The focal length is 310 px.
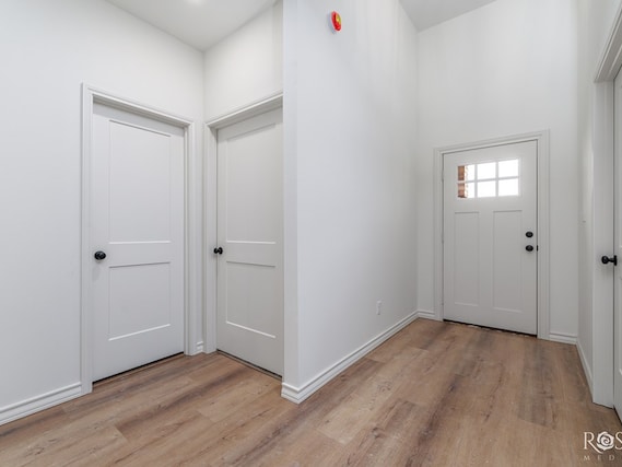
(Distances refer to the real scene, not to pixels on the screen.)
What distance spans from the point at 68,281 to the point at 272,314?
1322 mm

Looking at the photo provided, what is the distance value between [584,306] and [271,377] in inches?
96.1

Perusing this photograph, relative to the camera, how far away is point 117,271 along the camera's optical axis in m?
2.20

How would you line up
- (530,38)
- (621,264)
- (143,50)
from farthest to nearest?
1. (530,38)
2. (143,50)
3. (621,264)

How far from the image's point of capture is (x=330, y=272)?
2176 millimetres

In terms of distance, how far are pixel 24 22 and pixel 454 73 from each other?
3.69 m

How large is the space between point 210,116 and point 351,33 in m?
1.32

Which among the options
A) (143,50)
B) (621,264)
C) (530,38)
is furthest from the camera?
(530,38)

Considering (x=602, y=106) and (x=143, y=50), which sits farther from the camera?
(x=143, y=50)

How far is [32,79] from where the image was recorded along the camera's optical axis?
173cm

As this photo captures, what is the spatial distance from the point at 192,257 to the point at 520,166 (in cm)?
323

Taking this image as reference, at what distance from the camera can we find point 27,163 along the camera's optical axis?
172 centimetres

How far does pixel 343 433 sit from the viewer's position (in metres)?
1.59

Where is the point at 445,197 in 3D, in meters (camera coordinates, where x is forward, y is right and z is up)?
(3.50, 1.53, 0.41)

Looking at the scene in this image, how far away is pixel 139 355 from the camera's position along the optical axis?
2.31 meters

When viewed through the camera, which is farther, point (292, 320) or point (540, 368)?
point (540, 368)

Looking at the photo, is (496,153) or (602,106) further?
(496,153)

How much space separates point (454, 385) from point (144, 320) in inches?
90.4

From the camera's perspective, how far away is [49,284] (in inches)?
71.0

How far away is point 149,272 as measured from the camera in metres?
2.38

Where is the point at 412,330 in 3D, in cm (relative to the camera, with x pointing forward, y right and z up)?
(317, 105, -100)

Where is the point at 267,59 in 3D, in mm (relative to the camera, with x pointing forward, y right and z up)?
(2204, -317, 1256)

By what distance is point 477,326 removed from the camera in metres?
3.28
